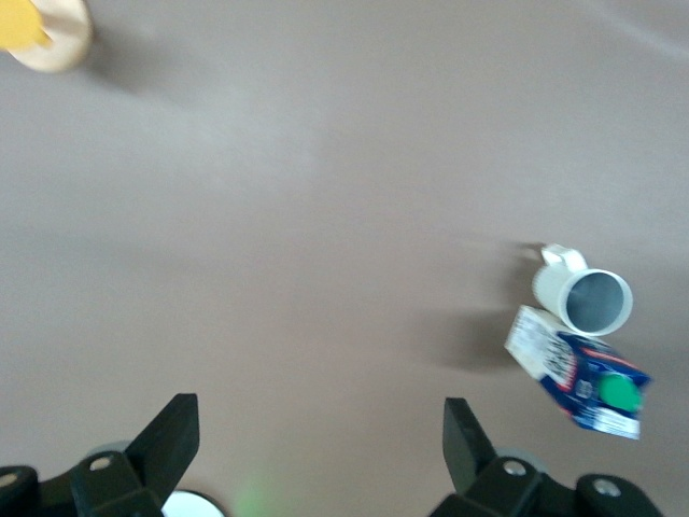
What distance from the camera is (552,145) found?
22.58 inches

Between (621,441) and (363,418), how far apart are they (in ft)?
1.304

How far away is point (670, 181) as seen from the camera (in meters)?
0.571

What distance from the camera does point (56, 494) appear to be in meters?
0.100

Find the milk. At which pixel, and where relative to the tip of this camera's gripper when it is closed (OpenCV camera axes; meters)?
[587,382], offset (0.260, 0.063, 0.268)

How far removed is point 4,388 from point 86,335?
0.585ft

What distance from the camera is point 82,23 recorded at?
56.1 cm

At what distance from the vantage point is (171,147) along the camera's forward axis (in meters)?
0.609

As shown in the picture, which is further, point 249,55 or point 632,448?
point 632,448

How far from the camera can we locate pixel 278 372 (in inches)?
25.70

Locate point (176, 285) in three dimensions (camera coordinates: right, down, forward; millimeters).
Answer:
(-265, 35, 642)

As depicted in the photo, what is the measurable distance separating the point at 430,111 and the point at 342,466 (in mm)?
561

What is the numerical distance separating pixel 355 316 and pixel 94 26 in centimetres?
56.1

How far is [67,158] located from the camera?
2.040 ft

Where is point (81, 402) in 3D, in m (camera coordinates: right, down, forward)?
(-0.441, 0.230, 0.685)

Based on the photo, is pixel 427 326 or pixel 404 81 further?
pixel 427 326

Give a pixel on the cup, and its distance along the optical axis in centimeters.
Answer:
(587, 297), 57.1 centimeters

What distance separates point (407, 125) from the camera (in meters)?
0.582
